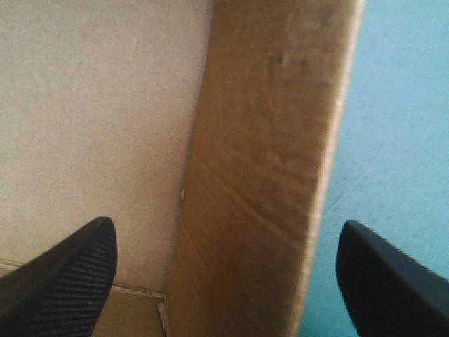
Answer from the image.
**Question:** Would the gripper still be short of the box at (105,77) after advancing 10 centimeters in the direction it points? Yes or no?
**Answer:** no

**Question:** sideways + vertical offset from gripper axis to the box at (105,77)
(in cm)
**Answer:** 6.1 centimeters to the left and 4.7 centimeters up to line up with the box at (105,77).

